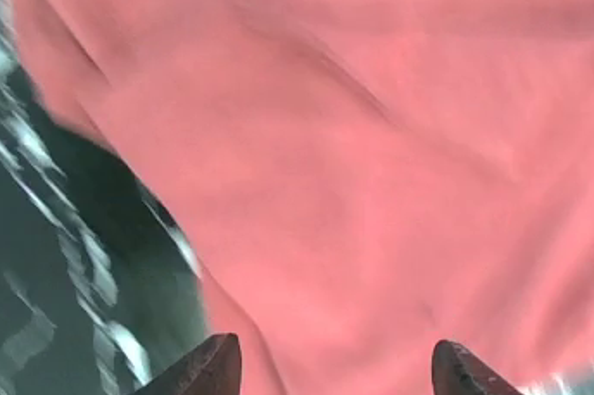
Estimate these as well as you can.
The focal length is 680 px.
Question: What's the left-right separation from the fingertips to the shirt seen at (480,107)? Reply in plain English.
Answer: Probably 5.6 cm to the right.

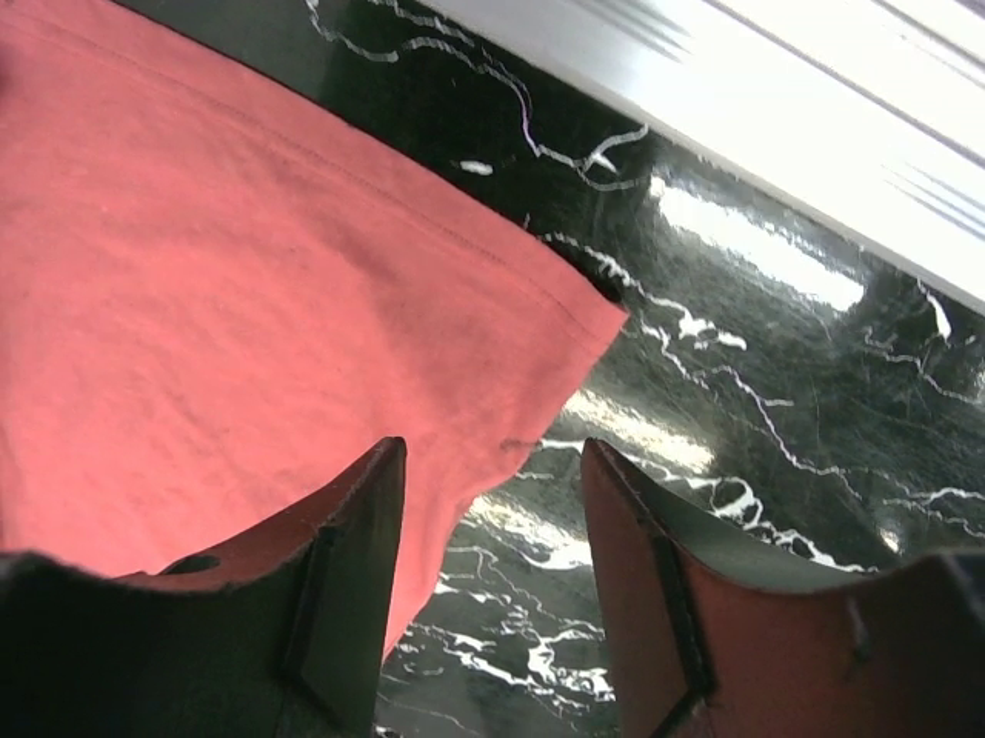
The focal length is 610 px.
Question: What's the left-right separation from the fingertips to the metal rail seen at (799,108)? Reply in plain English.
Answer: Probably 9.4 cm to the right.

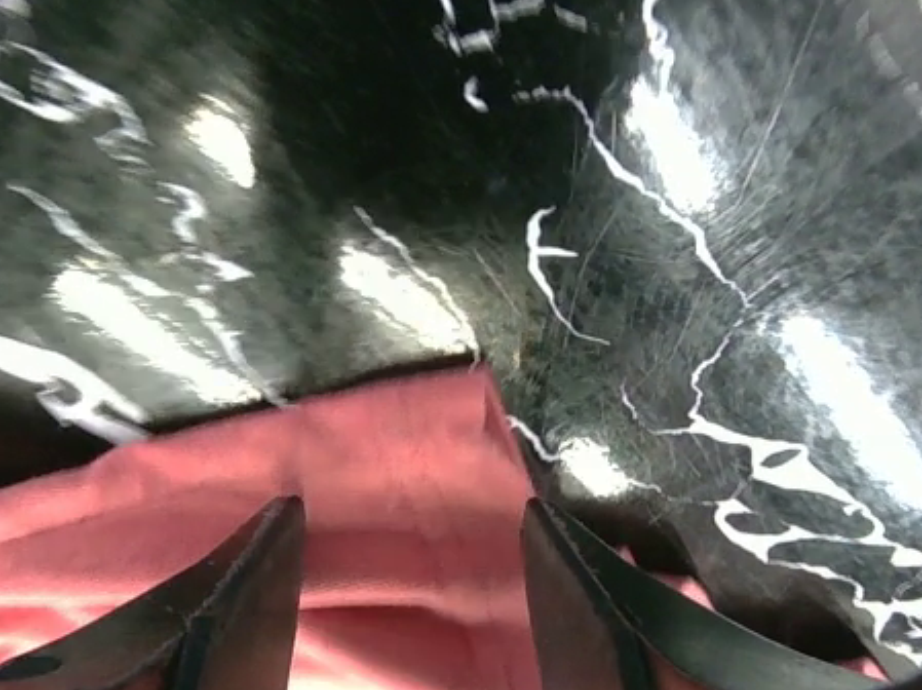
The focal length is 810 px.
Question: What's the left-right separation from the fingertips to the t-shirt seen at (391,444)? Reply in plain English.
Answer: Probably 0.3 cm to the left.

